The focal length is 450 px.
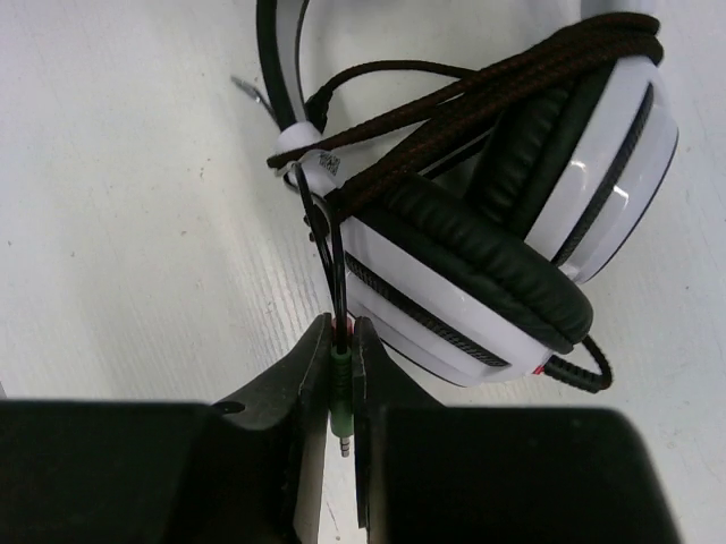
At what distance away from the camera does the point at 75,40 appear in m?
0.235

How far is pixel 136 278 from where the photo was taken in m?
0.240

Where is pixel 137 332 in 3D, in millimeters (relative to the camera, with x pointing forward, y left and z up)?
(242, 123, -30)

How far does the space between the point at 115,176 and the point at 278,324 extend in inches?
4.71

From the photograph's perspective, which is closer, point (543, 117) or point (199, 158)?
point (543, 117)

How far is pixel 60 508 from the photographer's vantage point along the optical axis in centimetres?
2.9

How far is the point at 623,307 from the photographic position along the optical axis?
0.219 m

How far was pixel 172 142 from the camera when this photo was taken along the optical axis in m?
0.234

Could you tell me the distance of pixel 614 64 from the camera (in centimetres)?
12.7

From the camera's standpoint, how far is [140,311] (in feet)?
0.790

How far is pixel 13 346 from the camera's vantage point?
0.249 m

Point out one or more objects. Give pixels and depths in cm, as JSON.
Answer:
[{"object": "green jack plug", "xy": [340, 391], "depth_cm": 12.3}, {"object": "glossy white earcups", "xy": [590, 181], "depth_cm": 12.7}]

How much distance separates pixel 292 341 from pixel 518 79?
0.532 ft

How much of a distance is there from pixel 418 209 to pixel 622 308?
0.145m

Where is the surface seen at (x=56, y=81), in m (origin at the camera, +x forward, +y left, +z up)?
(0.238, 0.166, 0.107)

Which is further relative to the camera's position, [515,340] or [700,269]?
[700,269]

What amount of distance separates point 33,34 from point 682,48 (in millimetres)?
332

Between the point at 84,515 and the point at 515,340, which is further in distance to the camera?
the point at 515,340
